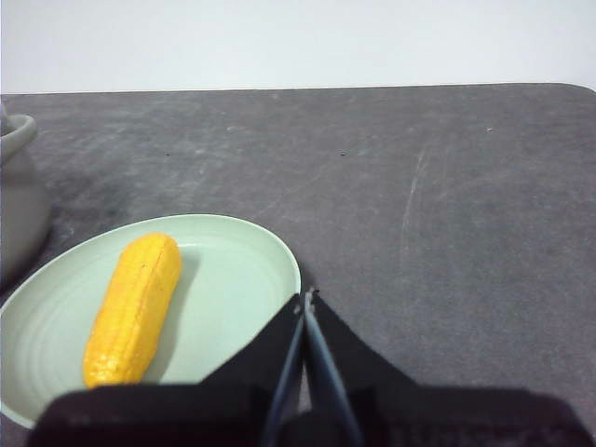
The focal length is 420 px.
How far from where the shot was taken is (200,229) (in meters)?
0.36

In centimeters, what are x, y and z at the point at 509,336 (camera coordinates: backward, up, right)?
(-26.6, -7.2, 12.9)

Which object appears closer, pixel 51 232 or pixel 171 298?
pixel 171 298

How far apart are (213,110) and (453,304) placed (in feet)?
1.73

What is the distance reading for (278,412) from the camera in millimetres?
82

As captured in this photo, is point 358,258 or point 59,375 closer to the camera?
point 59,375

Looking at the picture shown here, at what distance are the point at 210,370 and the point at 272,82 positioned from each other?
61.5 centimetres

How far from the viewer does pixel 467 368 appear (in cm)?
24.9

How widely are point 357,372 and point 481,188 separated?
1.256ft

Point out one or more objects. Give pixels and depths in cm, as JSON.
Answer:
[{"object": "corn", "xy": [133, 308], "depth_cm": 25.4}]

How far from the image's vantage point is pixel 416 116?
605 millimetres

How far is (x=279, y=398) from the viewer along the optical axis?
0.271 ft

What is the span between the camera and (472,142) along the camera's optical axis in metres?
0.52

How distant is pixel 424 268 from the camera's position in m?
0.33

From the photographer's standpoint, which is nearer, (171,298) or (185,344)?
(185,344)

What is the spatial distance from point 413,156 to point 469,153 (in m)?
0.07

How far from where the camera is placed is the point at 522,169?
0.45 m

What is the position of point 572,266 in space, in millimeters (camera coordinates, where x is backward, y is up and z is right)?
(-317, -33, 200)
